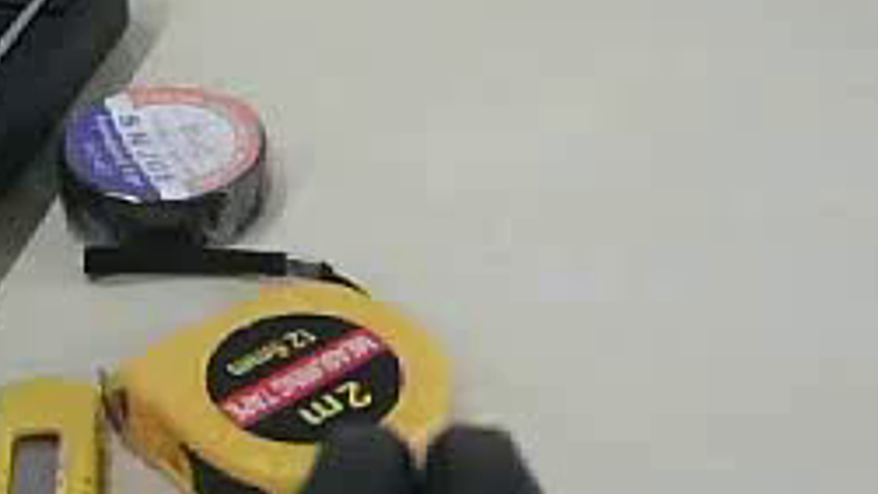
Query: Placing a thin print of this photo face down on a lightbox and looking down through the paper, which side would the round yellow tape measure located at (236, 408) appear on: left or right?
(1) right (2) left
Result: 1
Query: Starting at the middle of the photo, does the path to the round yellow tape measure head away from or towards the left border?
(1) towards (2) away from
Result: 1
